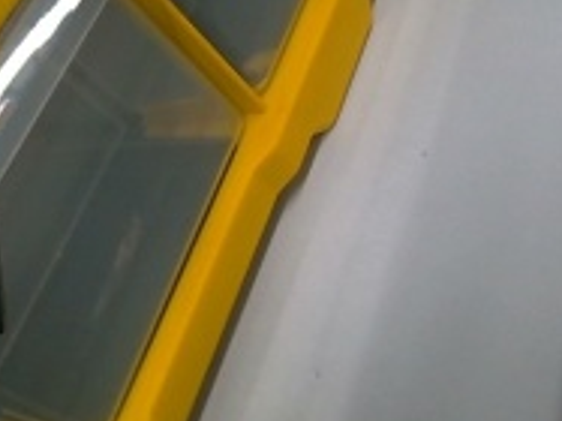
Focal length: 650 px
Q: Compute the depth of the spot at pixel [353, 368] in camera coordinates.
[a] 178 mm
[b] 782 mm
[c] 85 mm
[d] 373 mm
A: [a] 178 mm
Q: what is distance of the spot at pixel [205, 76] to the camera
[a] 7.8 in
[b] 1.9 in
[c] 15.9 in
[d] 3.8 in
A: [a] 7.8 in
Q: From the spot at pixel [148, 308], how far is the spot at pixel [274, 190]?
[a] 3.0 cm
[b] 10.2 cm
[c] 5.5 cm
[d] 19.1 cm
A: [c] 5.5 cm
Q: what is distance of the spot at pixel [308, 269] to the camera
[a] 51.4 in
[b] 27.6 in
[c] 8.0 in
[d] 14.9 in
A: [c] 8.0 in
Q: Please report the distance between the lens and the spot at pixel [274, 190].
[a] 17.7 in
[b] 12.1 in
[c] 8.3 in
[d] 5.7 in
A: [c] 8.3 in
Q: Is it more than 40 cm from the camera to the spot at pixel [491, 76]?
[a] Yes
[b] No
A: [b] No
